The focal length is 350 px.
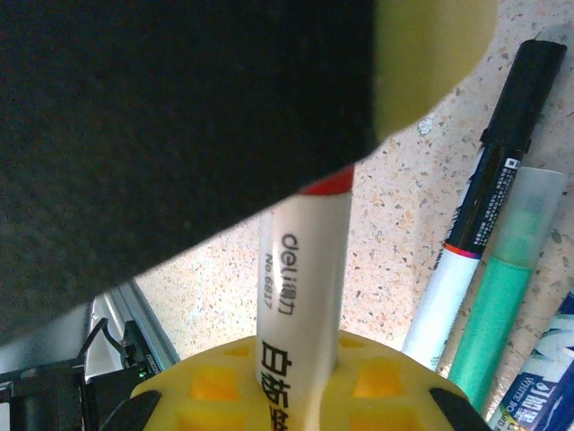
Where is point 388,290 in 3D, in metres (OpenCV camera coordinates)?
(0.052, 0.037, 0.182)

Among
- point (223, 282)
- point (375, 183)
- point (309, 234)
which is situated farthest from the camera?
point (223, 282)

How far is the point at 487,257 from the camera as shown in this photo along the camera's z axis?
14.6 centimetres

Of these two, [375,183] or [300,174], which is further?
[375,183]

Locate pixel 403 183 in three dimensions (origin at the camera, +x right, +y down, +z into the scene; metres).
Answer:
(0.058, -0.018, 0.177)

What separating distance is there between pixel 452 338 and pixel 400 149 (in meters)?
0.093

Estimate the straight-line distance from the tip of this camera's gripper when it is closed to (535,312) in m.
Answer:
0.102

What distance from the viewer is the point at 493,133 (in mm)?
132

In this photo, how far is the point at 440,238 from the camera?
0.161 metres

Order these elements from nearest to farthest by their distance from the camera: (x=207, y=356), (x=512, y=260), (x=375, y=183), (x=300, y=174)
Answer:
(x=300, y=174), (x=207, y=356), (x=512, y=260), (x=375, y=183)

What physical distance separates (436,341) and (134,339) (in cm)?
41.1

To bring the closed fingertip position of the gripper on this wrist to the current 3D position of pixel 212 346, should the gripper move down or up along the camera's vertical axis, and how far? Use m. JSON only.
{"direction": "down", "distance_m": 0.082}

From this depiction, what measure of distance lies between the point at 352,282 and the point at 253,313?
4.09 inches

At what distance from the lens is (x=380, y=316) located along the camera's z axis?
185 millimetres

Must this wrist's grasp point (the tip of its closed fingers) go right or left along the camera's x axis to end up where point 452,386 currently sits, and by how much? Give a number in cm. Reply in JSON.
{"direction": "right", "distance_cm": 2.8}

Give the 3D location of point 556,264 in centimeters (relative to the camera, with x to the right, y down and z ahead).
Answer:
(9.9, 1.7, 12.8)

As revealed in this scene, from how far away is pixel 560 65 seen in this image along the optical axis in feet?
0.408

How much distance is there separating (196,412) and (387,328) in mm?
143

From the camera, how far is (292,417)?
64 mm

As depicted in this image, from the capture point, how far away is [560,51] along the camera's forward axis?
122 mm

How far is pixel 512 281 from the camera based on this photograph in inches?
5.08

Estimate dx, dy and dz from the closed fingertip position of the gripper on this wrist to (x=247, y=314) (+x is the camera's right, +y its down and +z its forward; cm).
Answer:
(-3.3, 4.1, 18.5)

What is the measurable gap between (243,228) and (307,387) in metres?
0.228

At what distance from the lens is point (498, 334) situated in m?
0.133

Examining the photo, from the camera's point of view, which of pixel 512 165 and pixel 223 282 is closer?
pixel 512 165

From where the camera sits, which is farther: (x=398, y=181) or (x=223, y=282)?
(x=223, y=282)

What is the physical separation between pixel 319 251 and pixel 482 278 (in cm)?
12.2
